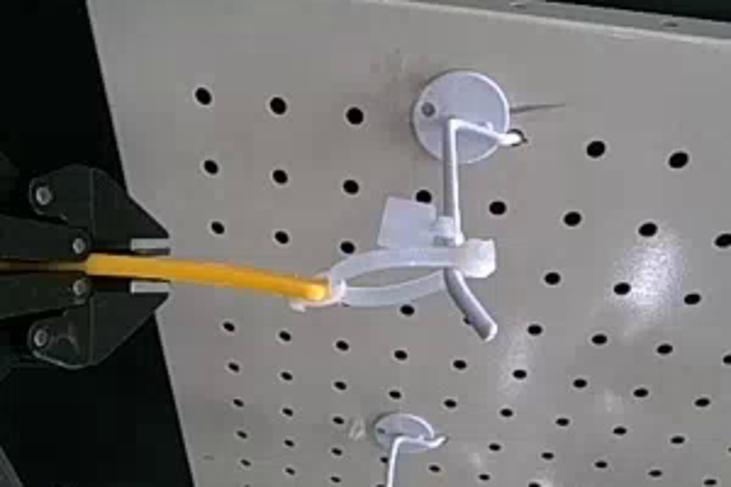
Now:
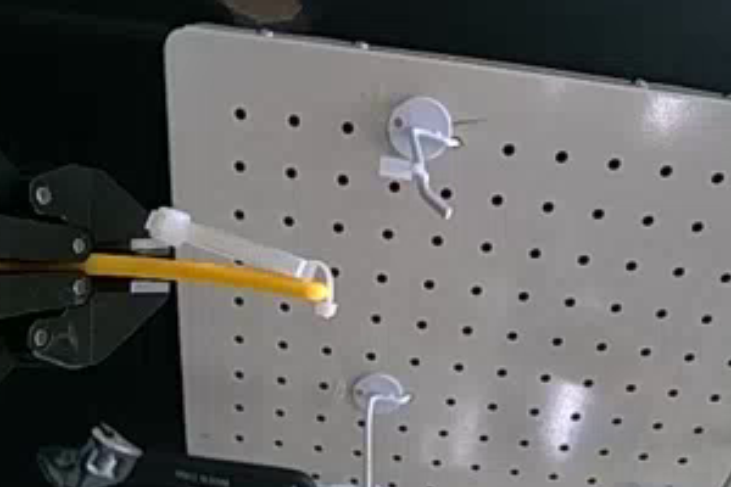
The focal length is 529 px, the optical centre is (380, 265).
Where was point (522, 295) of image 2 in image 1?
[598, 338]
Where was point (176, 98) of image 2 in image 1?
[115, 75]
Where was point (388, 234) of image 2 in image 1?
hidden
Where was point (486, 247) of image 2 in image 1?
[551, 278]
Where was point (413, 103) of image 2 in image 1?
[451, 81]
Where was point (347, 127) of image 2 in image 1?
[353, 115]
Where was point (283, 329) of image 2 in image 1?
[286, 360]
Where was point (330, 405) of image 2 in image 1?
[346, 440]
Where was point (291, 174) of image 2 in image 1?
[280, 178]
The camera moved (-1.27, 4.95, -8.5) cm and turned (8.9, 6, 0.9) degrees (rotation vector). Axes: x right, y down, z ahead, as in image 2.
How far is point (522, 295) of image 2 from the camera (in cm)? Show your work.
Same point in image 1: (598, 338)
Lens distortion: small
Without the rotation = (598, 338) rotated by (-8.9, -6, -0.9) degrees = (543, 417)
Shift in y = 417 - 295 = 122 px
Pixels from centre = 417 - 265 = 152 px
Depth = (focal length · move down - pixels from centre · move ahead) / shift = (529 · 4.95 - 152 · (-8.5)) / 122 = (2618.55 - (-1292)) / 122 = 3910.55 / 122 = 32.1 cm
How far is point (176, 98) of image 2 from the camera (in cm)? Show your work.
Same point in image 1: (115, 75)
Lens distortion: small
Without the rotation = (115, 75) rotated by (-8.9, -6, -0.9) degrees = (53, 160)
Shift in x = 53 - 176 = -123 px
Pixels from centre = 53 - 380 = -327 px
Depth = (focal length · move right - pixels from centre · move ahead) / shift = (529 · (-1.27) - (-327) · (-8.5)) / (-123) = (-671.83 - 2779.5) / (-123) = -3451.33 / (-123) = 28.1 cm
